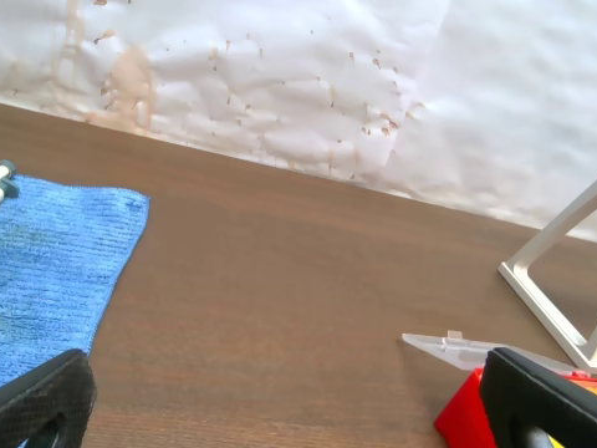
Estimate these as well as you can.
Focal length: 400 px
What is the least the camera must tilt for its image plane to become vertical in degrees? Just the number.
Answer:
29
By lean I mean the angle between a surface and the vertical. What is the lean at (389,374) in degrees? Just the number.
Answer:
90
